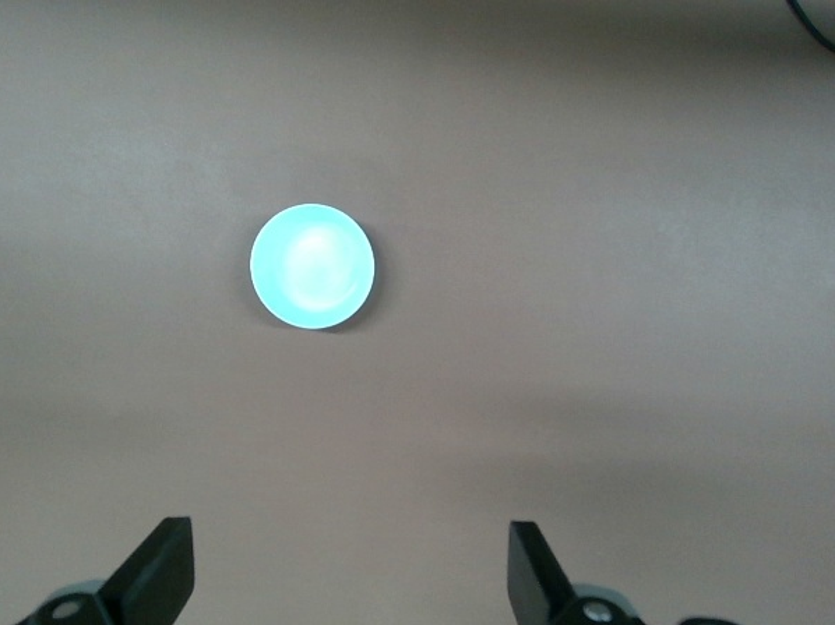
* **the blue bowl at (313, 267) left/right from fingers (inches; positive means left):** 2.6
* **Cam-frame gripper up/down to face the blue bowl at (313, 267):** up
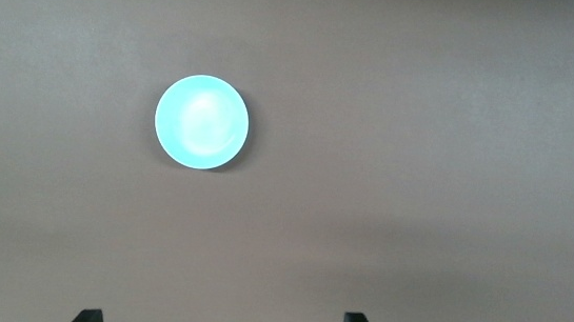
* **the blue bowl at (202, 123) left/right from fingers (inches; positive means left):** 2.2
* **Cam-frame gripper up/down to face the blue bowl at (202, 123):** up
